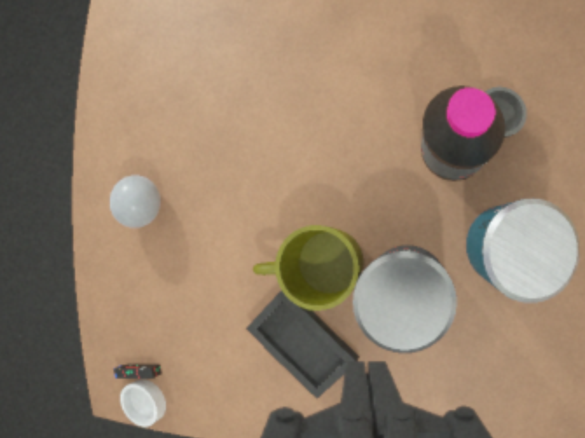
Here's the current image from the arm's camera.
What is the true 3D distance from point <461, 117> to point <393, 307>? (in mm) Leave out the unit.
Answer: 137
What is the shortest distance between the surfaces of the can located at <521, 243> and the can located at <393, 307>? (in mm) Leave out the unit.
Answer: 25
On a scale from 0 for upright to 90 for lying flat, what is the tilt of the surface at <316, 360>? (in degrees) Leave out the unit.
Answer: 90
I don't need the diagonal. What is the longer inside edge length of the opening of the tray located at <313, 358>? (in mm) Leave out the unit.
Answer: 84
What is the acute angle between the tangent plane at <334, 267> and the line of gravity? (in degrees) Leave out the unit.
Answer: 90
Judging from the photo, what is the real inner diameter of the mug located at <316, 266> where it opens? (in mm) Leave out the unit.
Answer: 63
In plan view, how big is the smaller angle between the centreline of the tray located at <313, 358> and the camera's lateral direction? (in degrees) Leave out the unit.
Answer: 43
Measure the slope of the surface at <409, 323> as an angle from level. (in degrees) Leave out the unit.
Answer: 0
